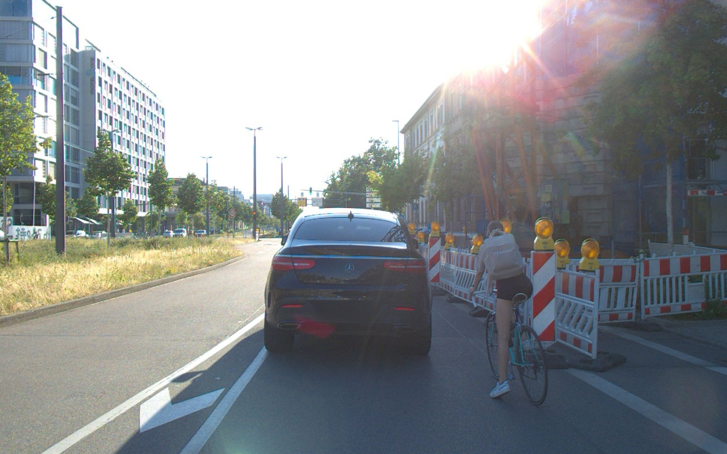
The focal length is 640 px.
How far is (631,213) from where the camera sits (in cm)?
2135

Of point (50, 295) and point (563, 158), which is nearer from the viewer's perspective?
point (50, 295)

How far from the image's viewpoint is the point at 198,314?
10.9 metres

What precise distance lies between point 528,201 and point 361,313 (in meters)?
9.97

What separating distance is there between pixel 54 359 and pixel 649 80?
10.2m

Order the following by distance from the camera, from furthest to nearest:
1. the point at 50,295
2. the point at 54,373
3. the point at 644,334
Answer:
1. the point at 50,295
2. the point at 644,334
3. the point at 54,373

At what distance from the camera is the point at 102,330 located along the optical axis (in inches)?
365

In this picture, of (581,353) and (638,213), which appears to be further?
(638,213)

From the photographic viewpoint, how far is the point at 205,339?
8.69m

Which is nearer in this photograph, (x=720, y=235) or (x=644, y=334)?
(x=644, y=334)

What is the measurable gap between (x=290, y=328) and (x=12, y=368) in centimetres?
290

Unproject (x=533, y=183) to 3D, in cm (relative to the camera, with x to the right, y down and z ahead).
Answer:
(406, -100, 1530)

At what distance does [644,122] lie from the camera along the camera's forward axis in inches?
490

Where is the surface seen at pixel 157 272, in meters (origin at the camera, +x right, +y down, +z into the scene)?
(-5.78, 1.23, 18.09)

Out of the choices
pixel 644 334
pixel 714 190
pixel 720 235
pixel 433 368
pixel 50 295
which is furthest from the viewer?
pixel 720 235

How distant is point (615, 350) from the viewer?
839 centimetres

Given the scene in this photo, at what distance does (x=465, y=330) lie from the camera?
9753 millimetres

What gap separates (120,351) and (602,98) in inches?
404

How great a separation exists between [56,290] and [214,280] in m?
5.91

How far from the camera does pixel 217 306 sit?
12.1 metres

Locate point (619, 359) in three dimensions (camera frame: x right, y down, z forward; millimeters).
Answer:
(2974, 1468, 7475)

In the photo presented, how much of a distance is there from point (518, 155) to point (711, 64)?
6832 millimetres

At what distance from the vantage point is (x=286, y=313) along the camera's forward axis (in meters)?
6.99
